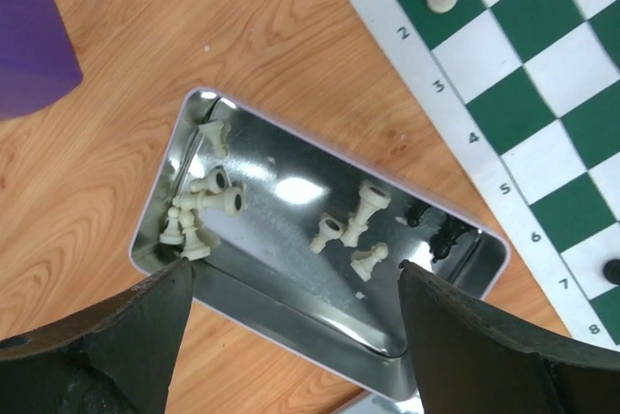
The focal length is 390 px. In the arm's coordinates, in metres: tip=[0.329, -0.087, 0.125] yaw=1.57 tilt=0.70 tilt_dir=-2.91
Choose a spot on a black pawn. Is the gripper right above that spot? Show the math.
Black pawn: pixel (619, 273)
Where the gripper would land: (327, 214)
Offset right in the image ≈ 0.177 m
Offset up in the image ≈ -0.029 m
Image right, in the arm's axes = (cos(yaw), sin(yaw)) = (cos(1.57), sin(1.57)) = (0.001, 1.000)
Image up, in the arm's axes = (-sin(yaw), cos(yaw)) = (-1.000, 0.001)
Move = offset right × image right + offset up × image up = 0.177 × (0.001, 1.000) + (-0.029) × (-1.000, 0.001) = (0.029, 0.177) m
New position = tip + move = (0.329, -0.087) + (0.029, 0.177) = (0.358, 0.090) m
Length of the move = √(0.029² + 0.177²) = 0.179 m
Lined up (within 0.02 m)? 0.179 ≥ 0.02, so no
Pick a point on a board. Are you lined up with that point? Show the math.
Board: pixel (539, 77)
Where the gripper would land: (327, 214)
Offset right in the image ≈ 0.118 m
Offset up in the image ≈ 0.084 m
Image right, in the arm's axes = (cos(yaw), sin(yaw)) = (cos(1.57), sin(1.57)) = (0.001, 1.000)
Image up, in the arm's axes = (-sin(yaw), cos(yaw)) = (-1.000, 0.001)
Move = offset right × image right + offset up × image up = 0.118 × (0.001, 1.000) + 0.084 × (-1.000, 0.001) = (-0.084, 0.118) m
New position = tip + move = (0.329, -0.087) + (-0.084, 0.118) = (0.245, 0.031) m
Length of the move = √((-0.084)² + 0.118²) = 0.145 m
Lined up (within 0.02 m)? 0.145 ≥ 0.02, so no
